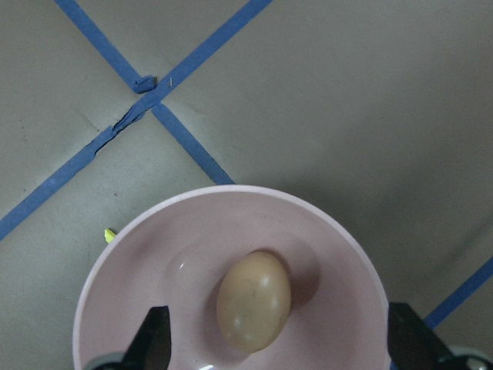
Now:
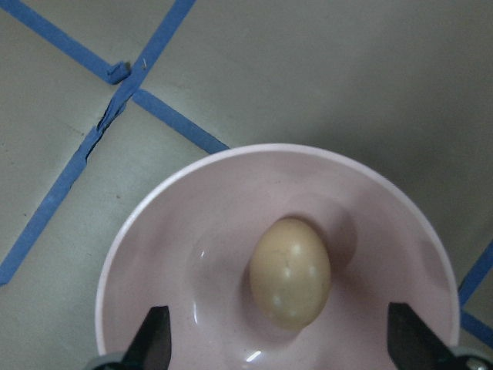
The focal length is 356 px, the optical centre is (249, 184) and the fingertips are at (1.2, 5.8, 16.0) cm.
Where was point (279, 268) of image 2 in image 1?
[246, 295]
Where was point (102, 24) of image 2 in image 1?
[142, 38]
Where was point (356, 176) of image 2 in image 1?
[332, 232]
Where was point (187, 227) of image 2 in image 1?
[173, 238]
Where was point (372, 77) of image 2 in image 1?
[364, 143]
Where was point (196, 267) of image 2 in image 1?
[172, 275]
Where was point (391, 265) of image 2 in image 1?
[343, 314]
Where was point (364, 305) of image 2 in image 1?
[312, 343]
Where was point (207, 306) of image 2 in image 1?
[172, 313]
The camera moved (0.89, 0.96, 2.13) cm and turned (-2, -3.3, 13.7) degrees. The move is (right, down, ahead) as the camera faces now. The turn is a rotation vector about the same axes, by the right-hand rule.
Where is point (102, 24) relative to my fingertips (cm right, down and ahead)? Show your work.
Same point in image 1: (142, 38)
Lens distortion: small
With the camera's turn undone = (142, 38) rotated by (2, 3.3, -13.7) degrees = (130, 53)
Parallax in y = 53 - 24 = 29 px
Pixels from centre = 53 - 184 = -131 px
Depth = (focal length · move down - pixels from centre · move ahead) / parallax = (356 · 0.96 - (-131) · 2.13) / 29 = (341.76 - (-279.03)) / 29 = 620.79 / 29 = 21.4 cm
Right of the camera = (x - centre x) · depth / focal length = (102 - 249) · 21.4 / 356 = -8.8 cm
Down from the camera = (y - centre y) · depth / focal length = (24 - 184) · 21.4 / 356 = -9.6 cm
Offset = (right, down, depth) - fingertips = (-8.8, -9.6, 21.4) - (1.2, 5.8, 16.0) = (-10.0, -15.4, 5.4) cm
Between the fingers? no
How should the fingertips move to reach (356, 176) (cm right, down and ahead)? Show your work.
Same point in image 1: (332, 232)
Lens distortion: small
With the camera's turn undone = (332, 232) rotated by (2, 3.3, -13.7) degrees = (361, 196)
Parallax in y = 196 - 176 = 20 px
Pixels from centre = 196 - 184 = 12 px
Depth = (focal length · move down - pixels from centre · move ahead) / parallax = (356 · 0.96 - 12 · 2.13) / 20 = (341.76 - 25.56) / 20 = 316.2 / 20 = 15.8 cm
Right of the camera = (x - centre x) · depth / focal length = (356 - 249) · 15.8 / 356 = 4.7 cm
Down from the camera = (y - centre y) · depth / focal length = (176 - 184) · 15.8 / 356 = -0.4 cm
Offset = (right, down, depth) - fingertips = (4.7, -0.4, 15.8) - (1.2, 5.8, 16.0) = (3.5, -6.2, -0.2) cm
Between the fingers? no
